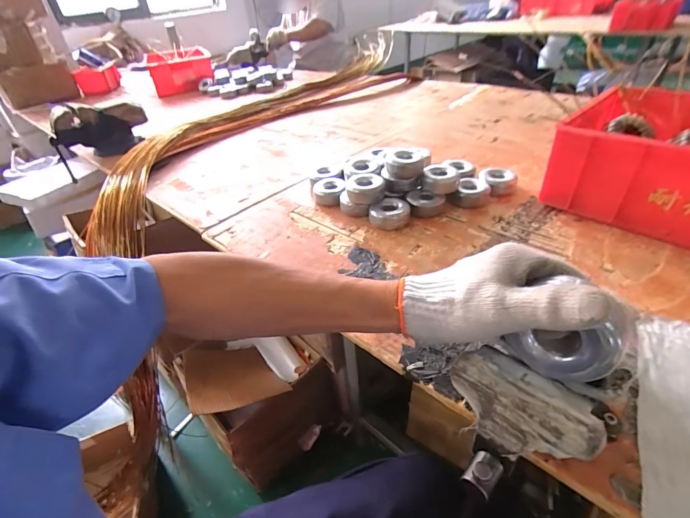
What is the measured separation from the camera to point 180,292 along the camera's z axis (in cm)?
30.8

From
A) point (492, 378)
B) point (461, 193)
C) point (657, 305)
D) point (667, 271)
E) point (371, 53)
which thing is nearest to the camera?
point (492, 378)

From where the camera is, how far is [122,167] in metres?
1.054

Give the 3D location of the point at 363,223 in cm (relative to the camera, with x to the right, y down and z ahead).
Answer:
(3.4, -6.8, 70.2)

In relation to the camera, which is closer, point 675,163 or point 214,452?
point 675,163

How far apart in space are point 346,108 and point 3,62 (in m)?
1.628

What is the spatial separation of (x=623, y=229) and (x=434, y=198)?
306mm

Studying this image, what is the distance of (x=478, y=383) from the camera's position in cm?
28.9

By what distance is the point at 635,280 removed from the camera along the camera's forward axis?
1.738ft

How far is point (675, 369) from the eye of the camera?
412mm

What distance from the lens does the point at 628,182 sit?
0.578 m

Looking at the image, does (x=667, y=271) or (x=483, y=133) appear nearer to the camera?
(x=667, y=271)

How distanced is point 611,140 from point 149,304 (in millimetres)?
650

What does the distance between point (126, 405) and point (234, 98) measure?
1.327 metres

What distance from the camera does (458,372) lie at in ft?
0.985

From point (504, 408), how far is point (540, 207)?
51.6 centimetres

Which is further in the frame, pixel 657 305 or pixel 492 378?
pixel 657 305

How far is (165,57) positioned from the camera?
191.1cm

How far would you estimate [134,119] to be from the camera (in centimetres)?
117.0

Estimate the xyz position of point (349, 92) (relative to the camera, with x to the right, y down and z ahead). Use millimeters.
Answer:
(14, -624, 1388)

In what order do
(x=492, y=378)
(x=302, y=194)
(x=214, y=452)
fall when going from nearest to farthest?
(x=492, y=378) < (x=302, y=194) < (x=214, y=452)

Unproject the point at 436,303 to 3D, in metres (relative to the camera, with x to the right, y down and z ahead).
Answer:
(0.069, 0.034, 0.280)

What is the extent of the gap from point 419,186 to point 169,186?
0.630m
